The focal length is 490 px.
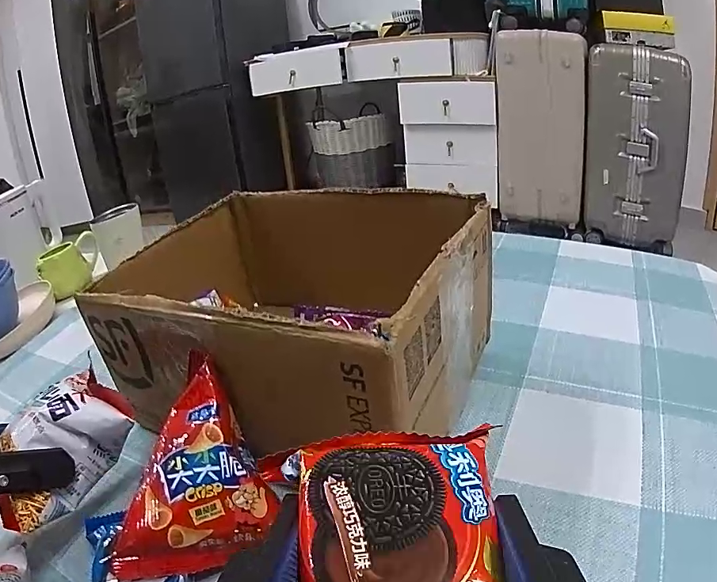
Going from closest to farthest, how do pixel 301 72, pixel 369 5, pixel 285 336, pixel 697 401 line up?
pixel 285 336
pixel 697 401
pixel 301 72
pixel 369 5

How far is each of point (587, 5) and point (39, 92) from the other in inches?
122.73

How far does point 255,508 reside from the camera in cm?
18.1

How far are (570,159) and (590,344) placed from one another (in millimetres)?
1431

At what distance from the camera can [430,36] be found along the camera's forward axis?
1553 mm

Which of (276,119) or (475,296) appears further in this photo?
(276,119)

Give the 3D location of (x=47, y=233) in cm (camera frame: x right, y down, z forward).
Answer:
(-69.5, -16.4, 93.2)

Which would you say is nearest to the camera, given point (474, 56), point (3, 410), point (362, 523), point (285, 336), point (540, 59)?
point (362, 523)

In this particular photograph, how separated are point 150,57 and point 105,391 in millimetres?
2351

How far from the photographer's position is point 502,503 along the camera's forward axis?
0.101 meters

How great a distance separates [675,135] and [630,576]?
1.604m

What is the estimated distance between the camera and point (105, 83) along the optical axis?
2.349 meters

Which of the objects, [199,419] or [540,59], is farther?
[540,59]

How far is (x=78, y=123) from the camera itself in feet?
8.410

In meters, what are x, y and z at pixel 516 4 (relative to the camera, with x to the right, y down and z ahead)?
(0.505, -1.027, 1.417)

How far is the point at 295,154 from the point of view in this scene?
2.215 meters

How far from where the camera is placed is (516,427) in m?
0.251

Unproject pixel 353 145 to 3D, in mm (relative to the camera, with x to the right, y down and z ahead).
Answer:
(-26, -583, 1877)

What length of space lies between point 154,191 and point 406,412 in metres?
2.718

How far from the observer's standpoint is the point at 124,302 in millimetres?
221

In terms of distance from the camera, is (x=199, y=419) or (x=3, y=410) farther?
(x=3, y=410)

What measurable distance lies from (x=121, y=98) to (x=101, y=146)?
0.375 m

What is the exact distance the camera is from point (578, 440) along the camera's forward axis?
234 mm
